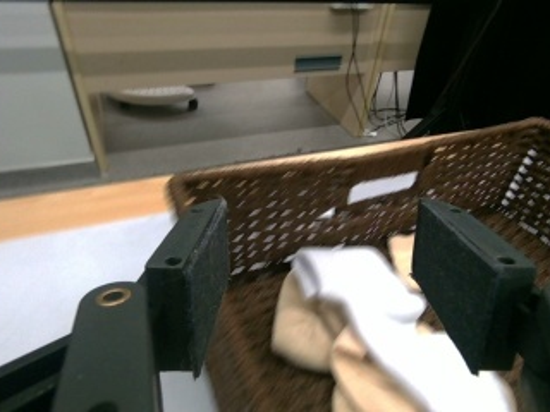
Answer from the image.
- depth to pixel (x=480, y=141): 14 in.
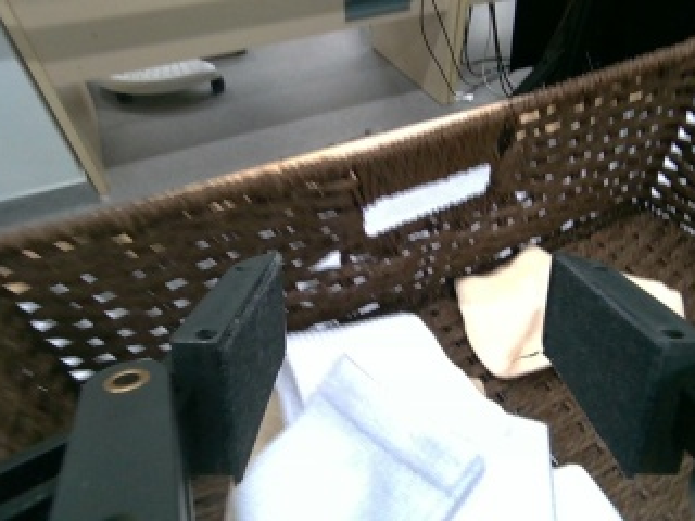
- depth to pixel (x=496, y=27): 63 in.
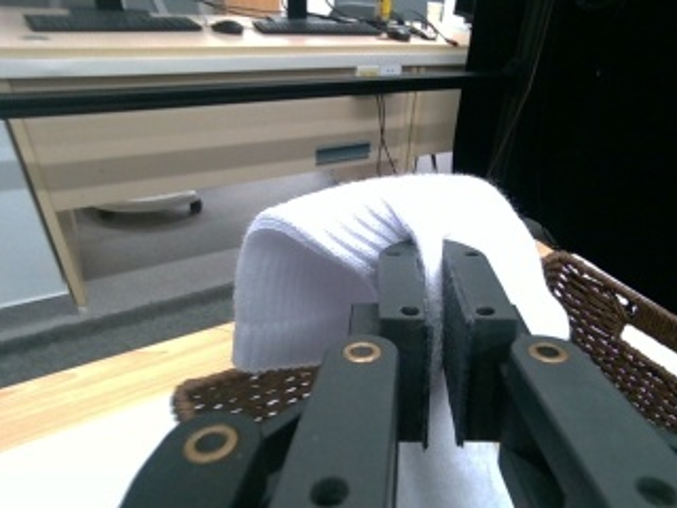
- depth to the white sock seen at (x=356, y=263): 5 in.
